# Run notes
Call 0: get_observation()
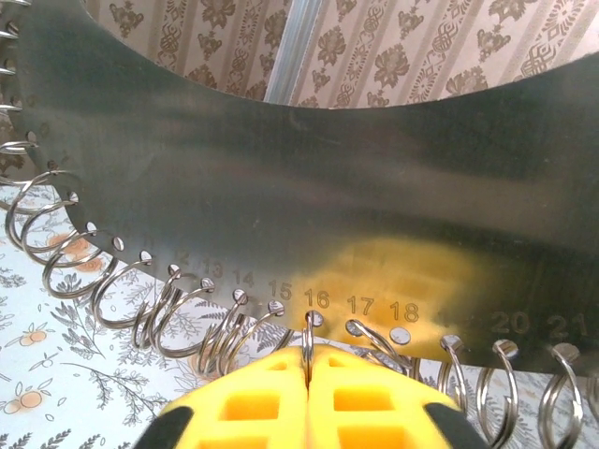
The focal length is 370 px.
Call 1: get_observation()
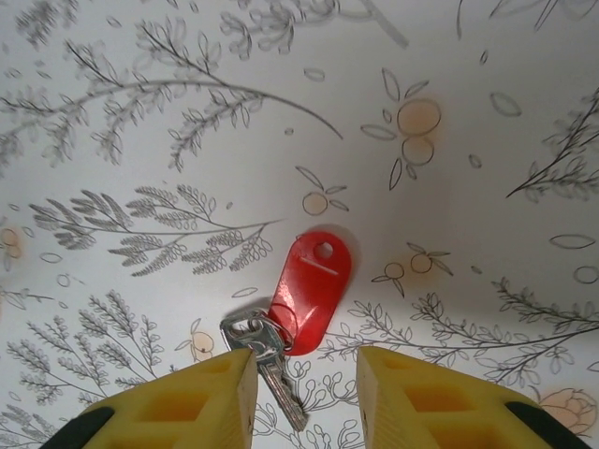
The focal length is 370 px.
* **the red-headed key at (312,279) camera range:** 12.7 cm
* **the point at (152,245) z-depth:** 14.4 cm
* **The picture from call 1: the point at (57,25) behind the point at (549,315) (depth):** 2.2 cm
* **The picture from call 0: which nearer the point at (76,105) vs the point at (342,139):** the point at (342,139)
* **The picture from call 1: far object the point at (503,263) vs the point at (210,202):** the point at (210,202)
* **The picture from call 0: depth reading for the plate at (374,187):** 7.2 cm
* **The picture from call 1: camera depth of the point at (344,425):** 13.8 cm
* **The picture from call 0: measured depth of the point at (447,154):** 6.3 cm
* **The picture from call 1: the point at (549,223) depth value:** 10.9 cm
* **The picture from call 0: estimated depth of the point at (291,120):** 7.3 cm
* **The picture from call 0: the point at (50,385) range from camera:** 25.7 cm
